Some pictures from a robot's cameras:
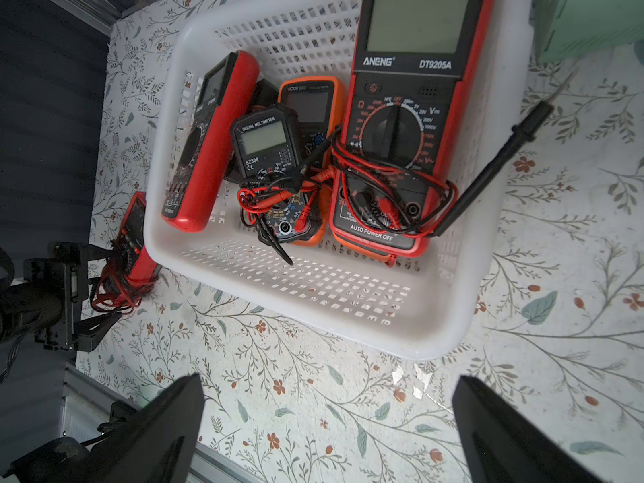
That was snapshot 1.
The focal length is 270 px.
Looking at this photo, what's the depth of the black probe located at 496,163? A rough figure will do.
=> It's about 15 cm away.
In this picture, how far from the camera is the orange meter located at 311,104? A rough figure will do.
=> Its depth is about 30 cm.
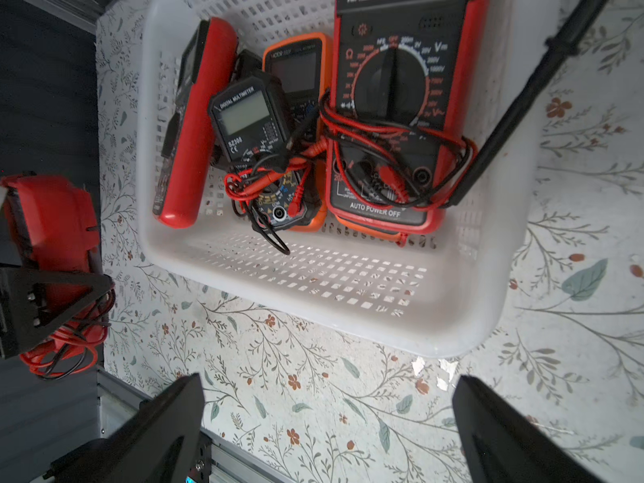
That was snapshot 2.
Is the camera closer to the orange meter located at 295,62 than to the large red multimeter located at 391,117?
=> no
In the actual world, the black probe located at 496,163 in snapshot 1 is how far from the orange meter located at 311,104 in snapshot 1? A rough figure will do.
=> Estimated: 22 cm.
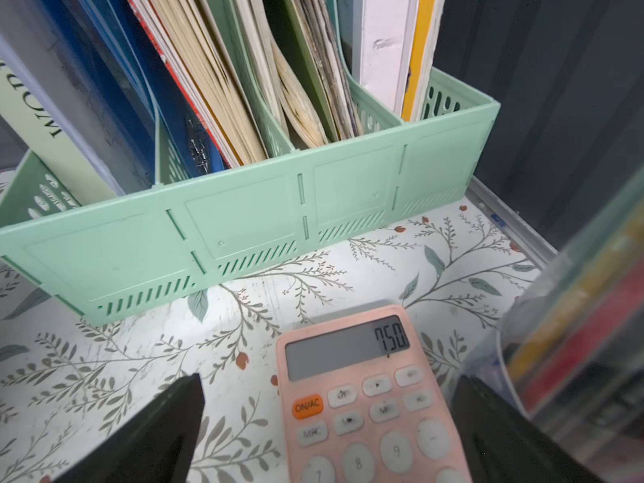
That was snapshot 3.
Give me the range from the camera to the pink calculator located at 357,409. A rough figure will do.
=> I'd say 16 cm.
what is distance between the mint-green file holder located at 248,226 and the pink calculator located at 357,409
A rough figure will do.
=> ~13 cm
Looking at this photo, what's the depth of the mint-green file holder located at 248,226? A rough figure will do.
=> The depth is 20 cm.
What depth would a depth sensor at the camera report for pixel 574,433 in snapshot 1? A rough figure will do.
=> Close to 22 cm.
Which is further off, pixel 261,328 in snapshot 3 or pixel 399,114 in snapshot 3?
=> Pixel 399,114 in snapshot 3.
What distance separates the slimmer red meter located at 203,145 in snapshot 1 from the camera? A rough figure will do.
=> It's 28 cm away.
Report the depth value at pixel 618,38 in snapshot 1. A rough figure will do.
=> Depth: 21 cm.
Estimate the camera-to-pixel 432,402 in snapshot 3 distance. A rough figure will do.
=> I'd estimate 15 cm.
